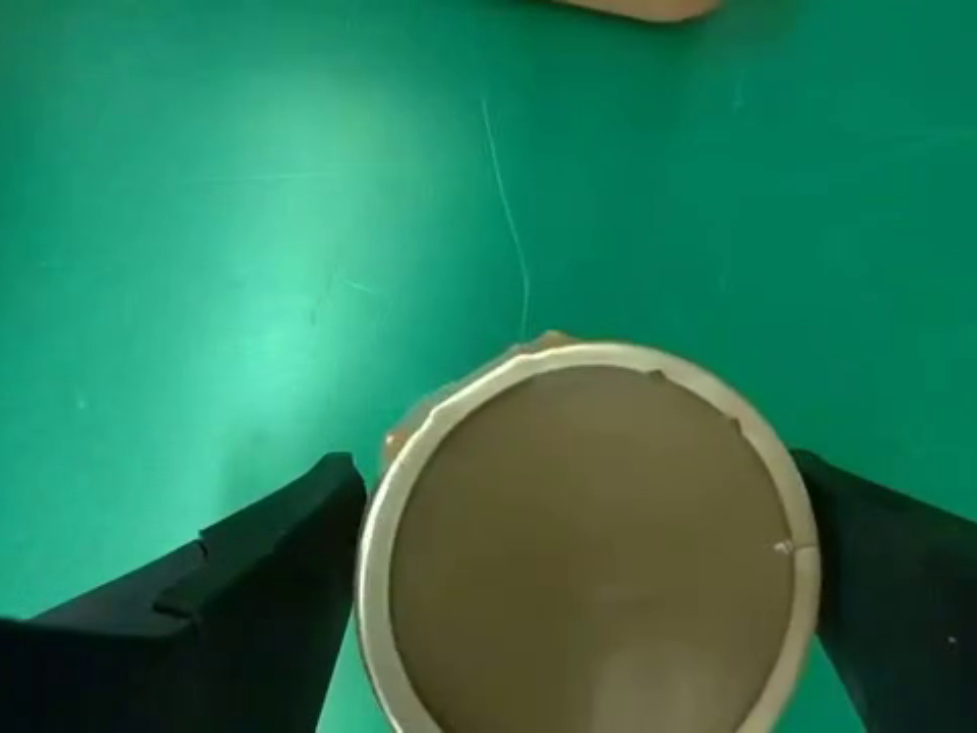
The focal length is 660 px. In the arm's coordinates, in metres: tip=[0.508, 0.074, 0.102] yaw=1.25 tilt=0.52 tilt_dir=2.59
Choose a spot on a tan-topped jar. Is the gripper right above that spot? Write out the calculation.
Tan-topped jar: pixel (589, 538)
Where the gripper would land: (569, 487)
Offset right in the image ≈ -0.002 m
Offset up in the image ≈ -0.007 m
Image right, in the arm's axes = (cos(yaw), sin(yaw)) = (cos(1.25), sin(1.25)) = (0.315, 0.949)
Image up, in the arm's axes = (-sin(yaw), cos(yaw)) = (-0.949, 0.315)
Move = offset right × image right + offset up × image up = -0.002 × (0.315, 0.949) + (-0.007) × (-0.949, 0.315) = (0.006, -0.004) m
New position = tip + move = (0.508, 0.074) + (0.006, -0.004) = (0.514, 0.070) m
Length of the move = √(0.006² + (-0.004)²) = 0.007 m
Lined up (within 0.02 m)? 0.007 < 0.02, so yes
